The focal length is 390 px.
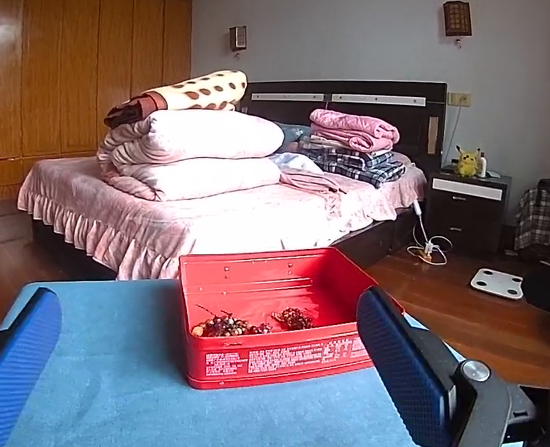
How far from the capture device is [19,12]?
2510mm

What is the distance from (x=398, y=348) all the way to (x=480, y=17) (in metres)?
2.854

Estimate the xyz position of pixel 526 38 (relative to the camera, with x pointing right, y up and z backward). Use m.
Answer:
(1.730, 1.119, -1.985)

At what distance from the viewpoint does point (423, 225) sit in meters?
2.352

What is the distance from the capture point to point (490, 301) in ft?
5.516

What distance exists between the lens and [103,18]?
3.141 meters

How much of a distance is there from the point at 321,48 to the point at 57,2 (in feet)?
7.993

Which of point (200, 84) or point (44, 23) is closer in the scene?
point (200, 84)

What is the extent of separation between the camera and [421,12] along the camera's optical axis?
7.908ft

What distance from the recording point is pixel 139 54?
11.678 feet

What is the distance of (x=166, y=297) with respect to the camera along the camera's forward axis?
577 millimetres

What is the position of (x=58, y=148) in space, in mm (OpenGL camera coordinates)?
(-1983, 667, -3167)

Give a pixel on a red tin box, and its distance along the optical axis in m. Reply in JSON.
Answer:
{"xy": [276, 363], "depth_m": 0.401}

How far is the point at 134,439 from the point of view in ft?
0.998

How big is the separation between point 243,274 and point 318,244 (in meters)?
0.993

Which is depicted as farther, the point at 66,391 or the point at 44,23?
the point at 44,23

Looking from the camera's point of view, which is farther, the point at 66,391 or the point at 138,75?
the point at 138,75

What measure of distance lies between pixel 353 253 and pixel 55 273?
1505mm
